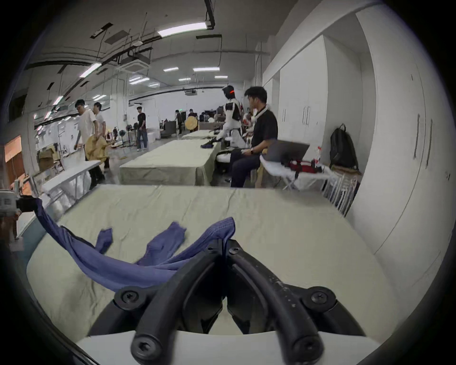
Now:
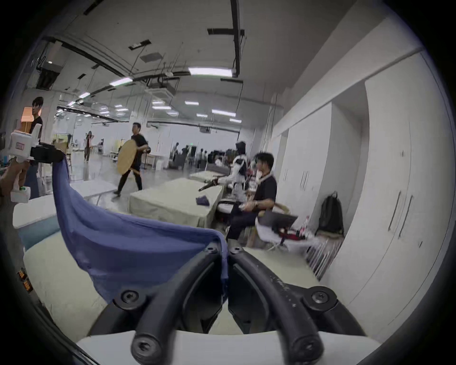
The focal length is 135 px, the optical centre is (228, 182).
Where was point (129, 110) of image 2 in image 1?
[107, 95]
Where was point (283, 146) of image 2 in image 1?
[276, 91]
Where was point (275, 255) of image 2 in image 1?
[291, 196]
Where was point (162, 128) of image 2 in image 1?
[146, 102]
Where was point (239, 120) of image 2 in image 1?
[225, 76]
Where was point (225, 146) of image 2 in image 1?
[215, 104]
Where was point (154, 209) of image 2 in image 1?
[147, 173]
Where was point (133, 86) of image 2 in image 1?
[105, 72]
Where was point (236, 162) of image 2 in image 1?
[227, 108]
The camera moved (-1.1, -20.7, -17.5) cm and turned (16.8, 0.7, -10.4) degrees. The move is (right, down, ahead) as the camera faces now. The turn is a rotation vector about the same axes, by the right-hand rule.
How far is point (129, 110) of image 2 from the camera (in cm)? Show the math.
In image 1: (107, 95)
Lens distortion: too large to triangulate
Estimated depth ≈ 603.3 cm
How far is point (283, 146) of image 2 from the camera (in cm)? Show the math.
In image 1: (276, 91)
Lens distortion: too large to triangulate
Estimated depth ≈ 373.6 cm
